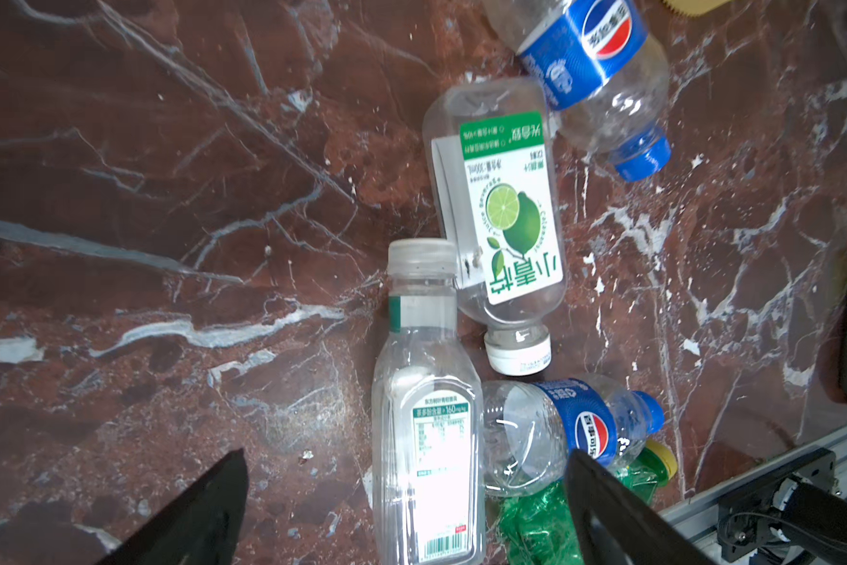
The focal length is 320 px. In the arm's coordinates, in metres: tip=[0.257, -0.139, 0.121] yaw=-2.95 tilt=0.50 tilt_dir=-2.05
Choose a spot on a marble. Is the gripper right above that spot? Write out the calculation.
Marble: pixel (188, 178)
Spot straight below the gripper: (343, 358)
Offset right in the picture ≈ -0.078 m
Offset up in the picture ≈ 0.098 m
Picture right, in the arm's axes = (cos(yaw), sin(yaw)) = (cos(-2.95), sin(-2.95)) = (-0.982, -0.190)
Picture up, in the arm's axes = (-sin(yaw), cos(yaw)) = (0.190, -0.982)
Move = offset right × picture right + offset up × picture up = -0.078 × (-0.982, -0.190) + 0.098 × (0.190, -0.982) = (0.095, -0.081) m
Target = tip + move = (0.257, -0.139) + (0.095, -0.081) = (0.352, -0.220) m
Distance to move = √(0.095² + (-0.081)²) = 0.125 m
Lined up (within 0.02 m)? 0.125 ≥ 0.02, so no
